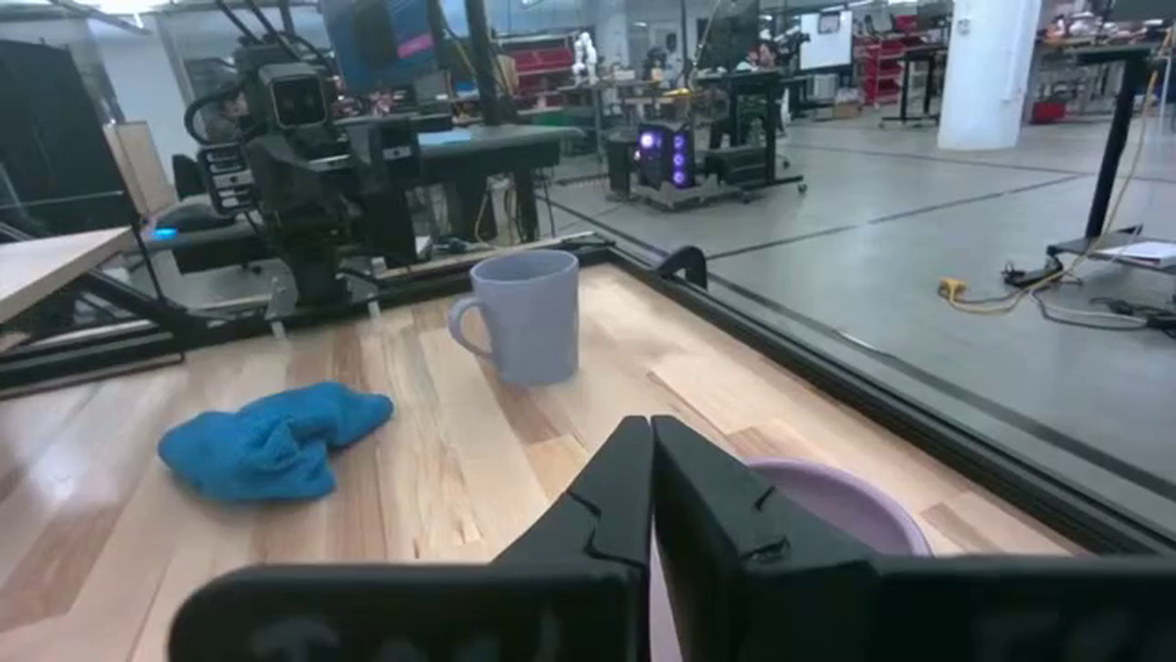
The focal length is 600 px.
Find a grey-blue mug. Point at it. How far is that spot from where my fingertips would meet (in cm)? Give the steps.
Where the fingertips would meet: at (647, 435), depth ≈ 10.9 cm
Grey-blue mug: at (524, 296), depth ≈ 46.3 cm
Ahead = object depth − fingertip depth = 46.3 − 10.9 = 35.4 cm
Right of the fingertips ≈ -6.1 cm
Down from the fingertips ≈ -4.7 cm
Straight-line distance = √(ahead² + right² + down²) = √(35.4² + (-6.1)² + (-4.7)²) = 36.2 cm
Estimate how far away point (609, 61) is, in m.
5.217
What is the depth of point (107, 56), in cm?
417.3
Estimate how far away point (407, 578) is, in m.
0.035
